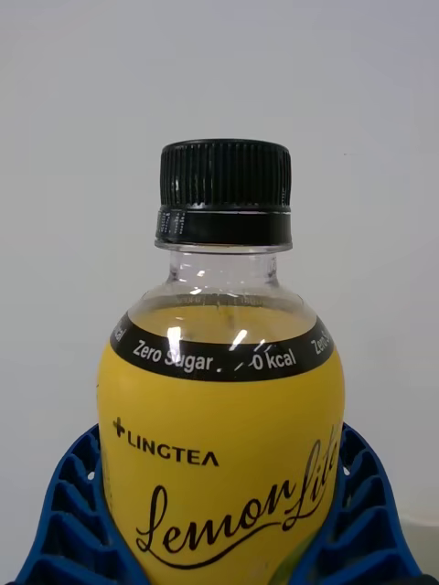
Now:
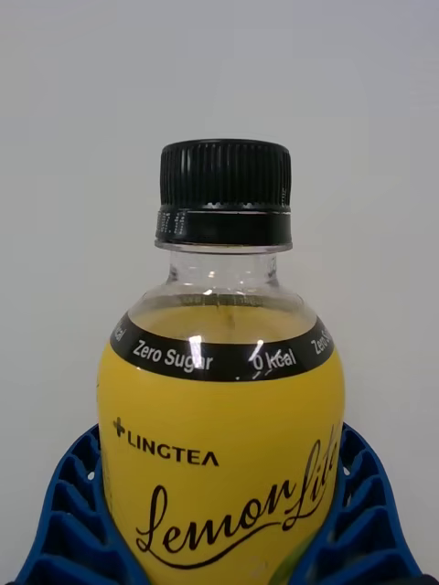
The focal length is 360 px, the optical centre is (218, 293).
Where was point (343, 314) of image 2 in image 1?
[375, 357]
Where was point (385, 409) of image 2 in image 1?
[411, 405]
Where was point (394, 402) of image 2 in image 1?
[415, 400]
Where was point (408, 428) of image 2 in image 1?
[427, 414]
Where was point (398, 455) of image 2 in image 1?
[425, 430]
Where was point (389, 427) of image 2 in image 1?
[415, 415]
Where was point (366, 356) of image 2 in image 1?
[393, 377]
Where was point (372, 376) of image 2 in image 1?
[399, 387]
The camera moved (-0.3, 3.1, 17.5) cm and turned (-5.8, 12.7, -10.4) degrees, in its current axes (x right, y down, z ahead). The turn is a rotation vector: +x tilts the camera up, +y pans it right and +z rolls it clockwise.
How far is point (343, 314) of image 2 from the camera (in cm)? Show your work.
Same point in image 1: (375, 357)
Lens distortion: small
With the camera's turn undone = (375, 357) rotated by (5.8, -12.7, 10.4) degrees = (276, 335)
Parallax in x = 276 - 343 = -67 px
Pixels from centre = 276 - 218 = 58 px
Depth = (focal length * move right - pixels from centre * move ahead) / parallax = (360 * (-0.3) - 58 * 17.5) / (-67) = (-108 - 1015) / (-67) = -1123 / (-67) = 16.8 cm
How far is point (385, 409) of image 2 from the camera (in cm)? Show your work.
Same point in image 1: (411, 405)
Lens distortion: small
With the camera's turn undone = (411, 405) rotated by (5.8, -12.7, 10.4) degrees = (297, 382)
Parallax in x = 297 - 385 = -88 px
Pixels from centre = 297 - 218 = 79 px
Depth = (focal length * move right - pixels from centre * move ahead) / parallax = (360 * (-0.3) - 79 * 17.5) / (-88) = (-108 - 1382.5) / (-88) = -1490.5 / (-88) = 16.9 cm
